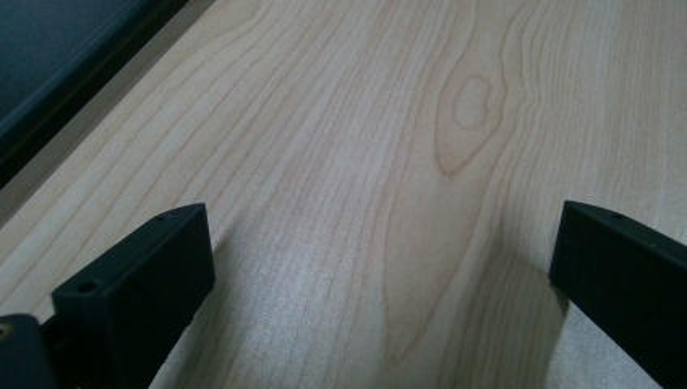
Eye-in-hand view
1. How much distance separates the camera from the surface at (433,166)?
14.3 centimeters
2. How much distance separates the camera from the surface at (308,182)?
14.0 centimeters
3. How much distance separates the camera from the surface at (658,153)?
14.5 centimeters
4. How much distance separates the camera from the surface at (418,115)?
15.3 centimeters
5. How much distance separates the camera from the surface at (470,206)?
13.5 centimeters
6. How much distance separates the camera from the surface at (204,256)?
9.2 centimeters
